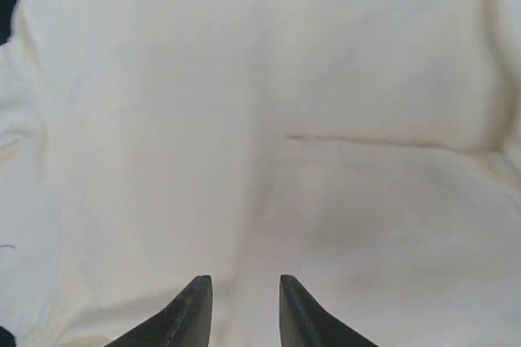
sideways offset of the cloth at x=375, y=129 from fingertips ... Right: 6 cm
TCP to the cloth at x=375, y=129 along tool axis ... 8 cm
